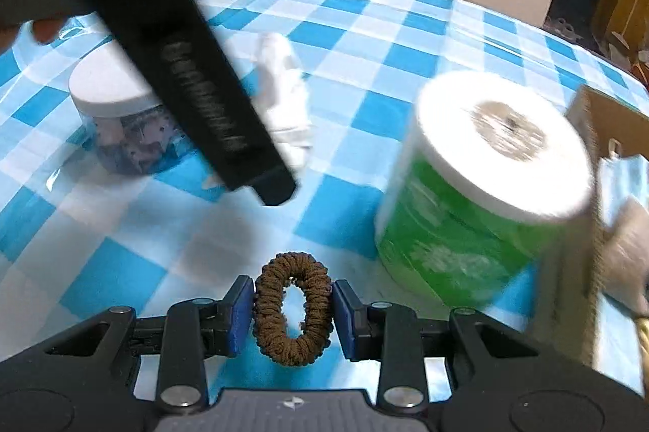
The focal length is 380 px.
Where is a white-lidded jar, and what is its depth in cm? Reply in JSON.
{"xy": [135, 134], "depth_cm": 24.1}
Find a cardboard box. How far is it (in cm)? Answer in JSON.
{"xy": [569, 278], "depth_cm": 16.7}
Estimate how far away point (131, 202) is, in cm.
25.3
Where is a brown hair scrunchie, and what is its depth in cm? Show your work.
Pixel: (299, 269)
Opposite edges: (292, 252), (292, 365)
Size in the image = 365 - 252 = 113 px
Actual size ≈ 4.2 cm
Depth = focal length · actual size / size in the image = 380 · 4.2 / 113 = 14.1 cm
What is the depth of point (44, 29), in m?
0.094
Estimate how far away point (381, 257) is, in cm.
22.6
